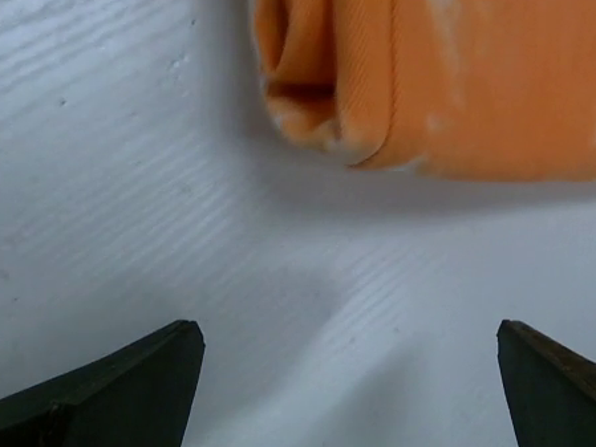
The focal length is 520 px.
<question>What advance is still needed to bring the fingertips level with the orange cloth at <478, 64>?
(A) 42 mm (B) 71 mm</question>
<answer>(A)</answer>
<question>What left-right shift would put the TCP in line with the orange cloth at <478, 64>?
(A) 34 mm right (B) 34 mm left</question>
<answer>(A)</answer>
